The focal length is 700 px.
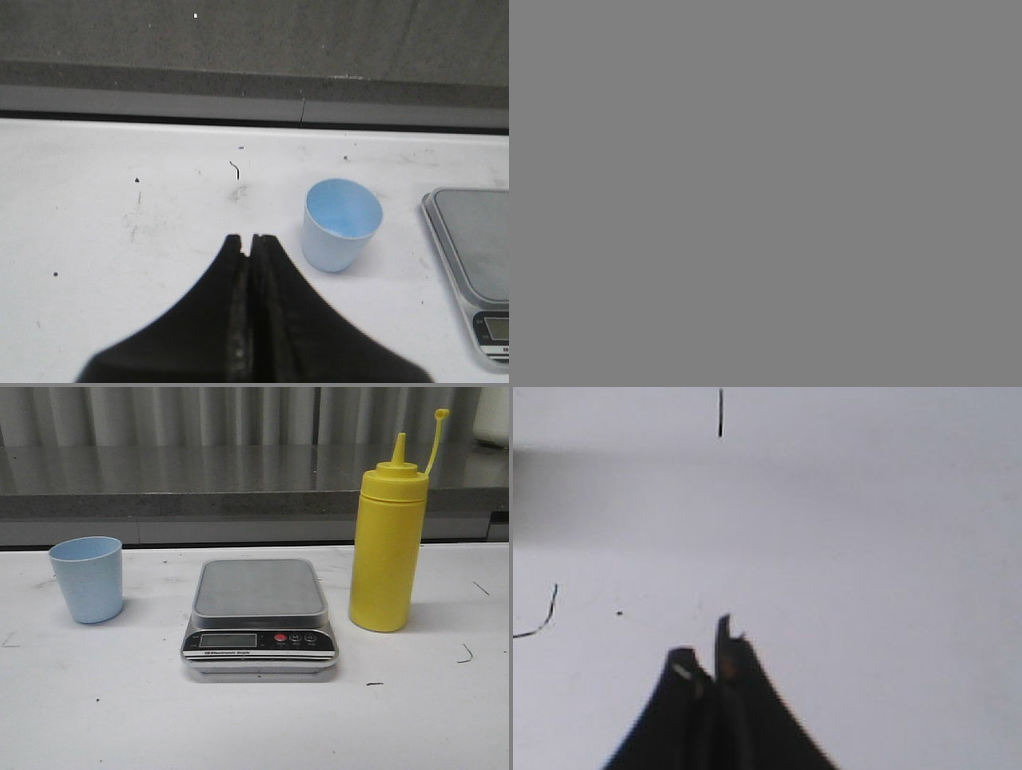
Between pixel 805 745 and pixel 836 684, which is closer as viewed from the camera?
pixel 805 745

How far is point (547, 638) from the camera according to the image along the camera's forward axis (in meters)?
0.348

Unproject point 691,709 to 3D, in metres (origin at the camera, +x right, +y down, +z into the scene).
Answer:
(-0.010, 0.017, 0.091)

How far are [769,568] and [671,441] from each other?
9.9 centimetres

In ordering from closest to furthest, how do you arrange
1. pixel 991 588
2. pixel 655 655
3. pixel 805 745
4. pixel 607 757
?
pixel 805 745
pixel 607 757
pixel 655 655
pixel 991 588

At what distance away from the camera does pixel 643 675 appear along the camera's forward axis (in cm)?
34.7

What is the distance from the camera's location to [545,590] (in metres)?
0.358

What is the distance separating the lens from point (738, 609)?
0.370 meters

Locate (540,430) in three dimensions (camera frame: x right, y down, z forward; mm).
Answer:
(-134, -87, 400)

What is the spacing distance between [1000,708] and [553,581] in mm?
233

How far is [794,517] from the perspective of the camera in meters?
0.399

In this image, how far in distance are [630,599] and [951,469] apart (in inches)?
8.19

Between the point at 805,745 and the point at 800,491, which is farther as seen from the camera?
the point at 800,491

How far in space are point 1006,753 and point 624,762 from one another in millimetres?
312

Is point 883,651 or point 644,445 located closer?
point 883,651

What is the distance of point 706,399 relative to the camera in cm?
42.7

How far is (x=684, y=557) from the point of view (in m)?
0.379

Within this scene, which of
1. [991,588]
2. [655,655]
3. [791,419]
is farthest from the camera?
[791,419]

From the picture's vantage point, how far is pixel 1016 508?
42.3 centimetres

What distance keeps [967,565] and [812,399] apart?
5.43 inches

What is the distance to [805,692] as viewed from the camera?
0.356 m

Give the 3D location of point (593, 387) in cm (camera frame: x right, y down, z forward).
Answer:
(-10.8, -11.8, 41.9)

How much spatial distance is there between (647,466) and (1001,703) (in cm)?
22.5
